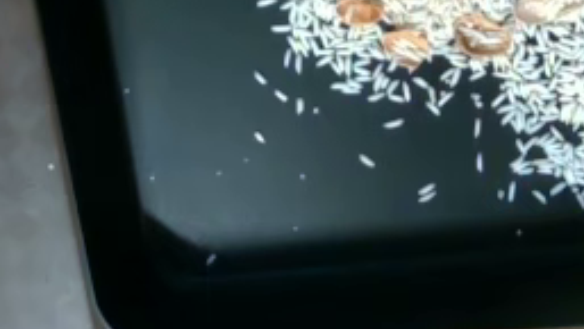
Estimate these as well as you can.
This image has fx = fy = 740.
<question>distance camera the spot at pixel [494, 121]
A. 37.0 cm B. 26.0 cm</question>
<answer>B</answer>
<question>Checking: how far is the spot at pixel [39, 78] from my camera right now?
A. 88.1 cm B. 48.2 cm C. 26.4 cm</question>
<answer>C</answer>
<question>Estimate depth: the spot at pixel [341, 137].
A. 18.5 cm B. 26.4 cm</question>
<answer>B</answer>
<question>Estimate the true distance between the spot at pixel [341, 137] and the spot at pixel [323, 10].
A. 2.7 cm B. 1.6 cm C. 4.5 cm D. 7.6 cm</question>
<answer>C</answer>
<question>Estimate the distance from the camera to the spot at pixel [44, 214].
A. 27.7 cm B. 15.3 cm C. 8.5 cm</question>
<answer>A</answer>
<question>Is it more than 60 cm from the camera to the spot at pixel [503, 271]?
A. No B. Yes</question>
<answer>A</answer>
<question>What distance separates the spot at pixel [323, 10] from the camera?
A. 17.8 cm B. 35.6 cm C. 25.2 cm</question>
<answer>C</answer>
